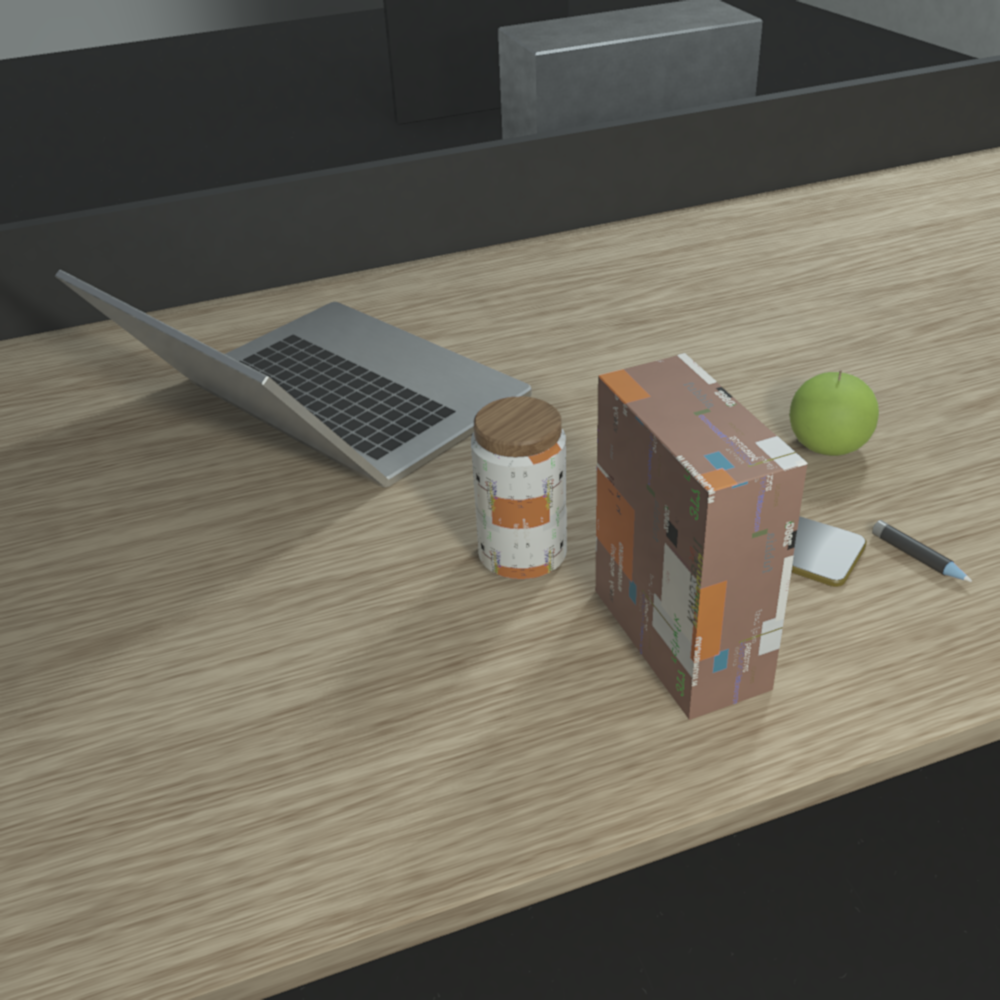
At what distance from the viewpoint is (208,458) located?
1130 mm

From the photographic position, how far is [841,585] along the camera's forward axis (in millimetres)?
937

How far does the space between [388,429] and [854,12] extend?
4.156 meters

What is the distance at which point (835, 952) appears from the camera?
52.69 inches

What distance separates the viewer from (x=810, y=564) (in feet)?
3.119

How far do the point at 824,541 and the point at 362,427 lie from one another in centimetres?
46.5

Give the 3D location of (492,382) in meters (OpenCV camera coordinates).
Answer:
(-0.008, -0.126, 1.200)

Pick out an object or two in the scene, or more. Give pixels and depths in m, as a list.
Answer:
- jar (520,486): 0.896 m
- box (694,530): 0.736 m

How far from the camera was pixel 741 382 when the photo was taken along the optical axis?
120.1cm

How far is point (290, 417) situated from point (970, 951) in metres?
1.017

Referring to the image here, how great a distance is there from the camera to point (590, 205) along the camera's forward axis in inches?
59.79

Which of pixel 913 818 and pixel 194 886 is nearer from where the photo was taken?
pixel 194 886

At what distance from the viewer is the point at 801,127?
1564 millimetres

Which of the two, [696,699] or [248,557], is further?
[248,557]

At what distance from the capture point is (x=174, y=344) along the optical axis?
3.334 feet

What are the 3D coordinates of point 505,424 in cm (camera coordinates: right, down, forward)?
(0.4, -6.0, 89.6)

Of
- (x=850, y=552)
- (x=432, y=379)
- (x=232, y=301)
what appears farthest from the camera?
(x=232, y=301)

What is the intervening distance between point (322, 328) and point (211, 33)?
13.122ft
